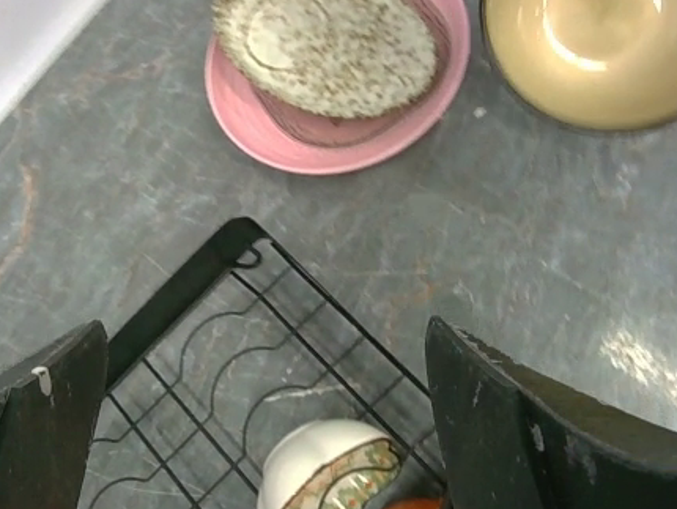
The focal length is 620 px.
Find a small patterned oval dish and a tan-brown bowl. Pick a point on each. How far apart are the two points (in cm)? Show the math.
Small patterned oval dish: at (323, 38), depth ≈ 46.6 cm
Tan-brown bowl: at (625, 38), depth ≈ 32.5 cm
Offset across the image ≈ 15.7 cm
Depth offset = 46.6 - 32.5 = 14.1 cm
Straight-line distance = √(offset across the image² + depth offset²) = √(15.7² + 14.1²) = 21.1 cm
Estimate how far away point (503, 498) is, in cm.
10.0
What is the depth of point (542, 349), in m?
0.39
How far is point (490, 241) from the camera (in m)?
0.41
